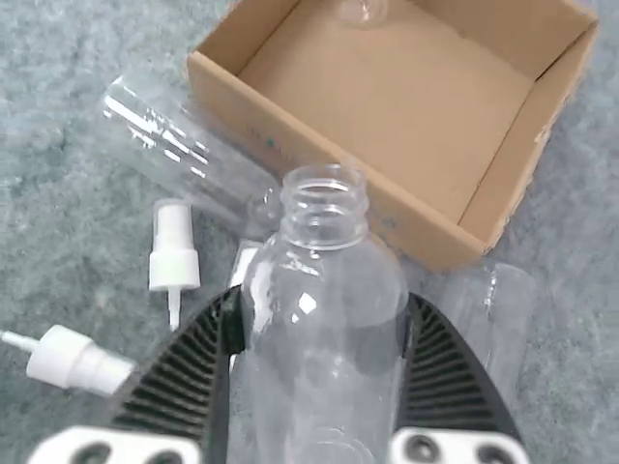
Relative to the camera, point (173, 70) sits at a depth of 25.5 centimetres.
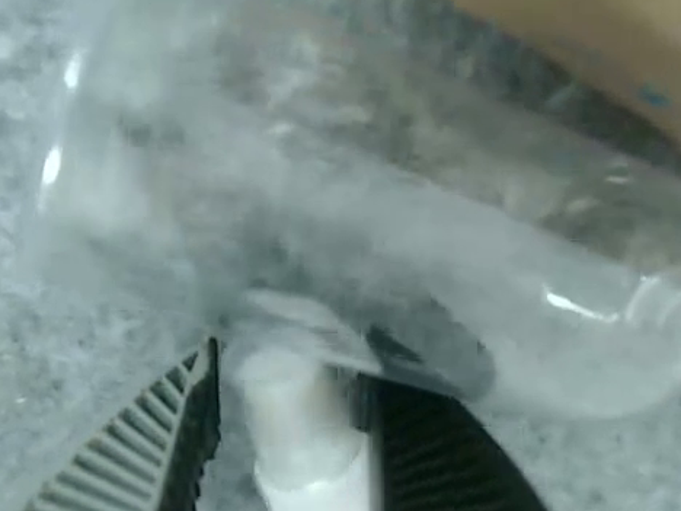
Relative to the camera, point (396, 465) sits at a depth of 10.1 centimetres.
